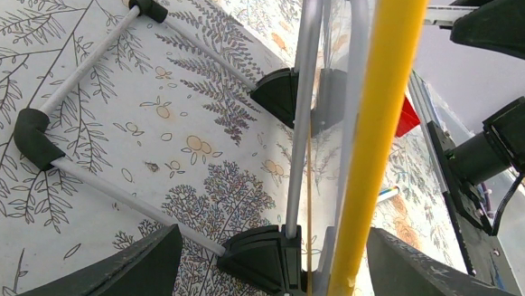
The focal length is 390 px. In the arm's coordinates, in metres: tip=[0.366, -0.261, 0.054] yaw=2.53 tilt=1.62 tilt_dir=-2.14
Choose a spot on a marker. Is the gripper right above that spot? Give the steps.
Marker: pixel (389, 192)
Going straight down, the gripper lands at: (203, 285)
Gap right in the image ≈ 0.182 m
Gap up in the image ≈ 0.164 m
Image right, in the arm's axes = (cos(yaw), sin(yaw)) = (cos(2.53), sin(2.53)) = (-0.819, 0.574)
Image up, in the arm's axes = (-sin(yaw), cos(yaw)) = (-0.574, -0.819)
Move = gap right · image right + gap up · image up = 0.182 · (-0.819, 0.574) + 0.164 · (-0.574, -0.819) = (-0.243, -0.030) m
Target = tip + move = (0.366, -0.261) + (-0.243, -0.030) = (0.123, -0.291) m
Distance to move = √((-0.243)² + (-0.030)²) = 0.245 m
Lined up (within 0.02 m)? 0.245 ≥ 0.02, so no
